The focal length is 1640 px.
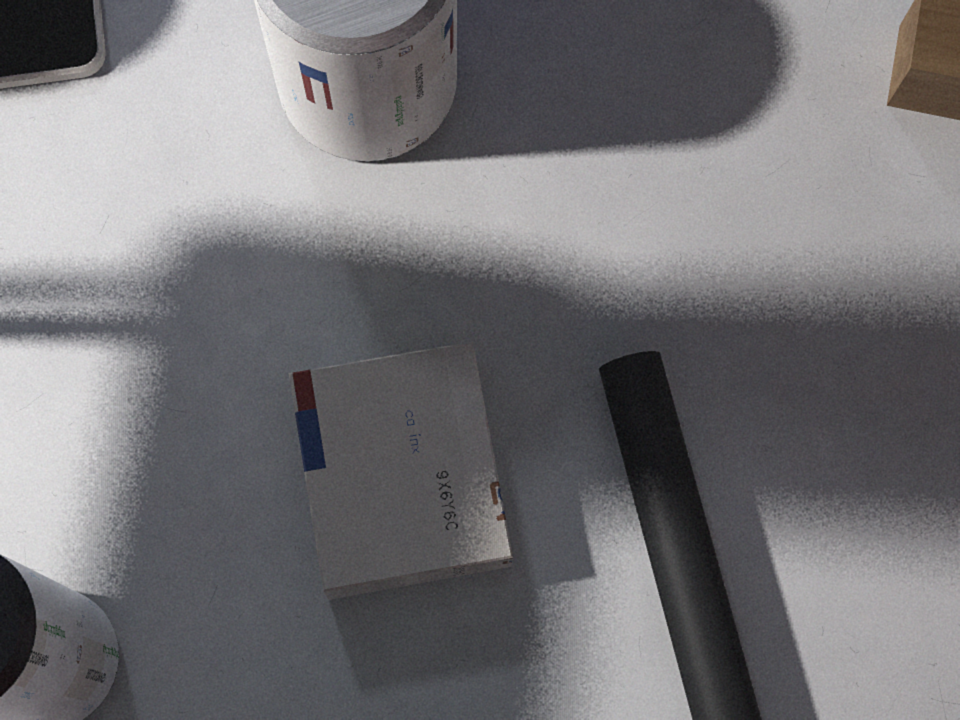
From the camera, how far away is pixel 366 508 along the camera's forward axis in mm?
608

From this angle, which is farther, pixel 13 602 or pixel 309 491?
pixel 309 491

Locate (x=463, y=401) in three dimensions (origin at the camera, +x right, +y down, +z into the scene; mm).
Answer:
(-6, 16, 618)

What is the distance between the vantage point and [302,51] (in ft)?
1.893

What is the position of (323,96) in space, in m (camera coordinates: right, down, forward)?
(-0.058, -0.098, 0.610)

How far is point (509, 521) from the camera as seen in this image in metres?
0.636

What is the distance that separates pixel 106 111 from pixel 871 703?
385mm

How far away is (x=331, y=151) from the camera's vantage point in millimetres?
664

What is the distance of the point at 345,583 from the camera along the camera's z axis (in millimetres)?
601

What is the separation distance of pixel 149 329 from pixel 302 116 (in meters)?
0.104

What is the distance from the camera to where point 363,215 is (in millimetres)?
666

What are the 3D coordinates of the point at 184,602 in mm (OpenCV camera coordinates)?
(-113, 93, 627)

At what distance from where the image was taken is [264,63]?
2.239ft

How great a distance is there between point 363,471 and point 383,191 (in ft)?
0.408

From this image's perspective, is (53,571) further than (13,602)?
Yes

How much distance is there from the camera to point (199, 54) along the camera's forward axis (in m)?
0.683

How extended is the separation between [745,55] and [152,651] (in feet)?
1.117

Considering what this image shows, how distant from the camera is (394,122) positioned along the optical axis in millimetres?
634

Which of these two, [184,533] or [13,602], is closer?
[13,602]

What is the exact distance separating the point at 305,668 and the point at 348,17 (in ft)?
0.794

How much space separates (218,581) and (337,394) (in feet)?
0.283
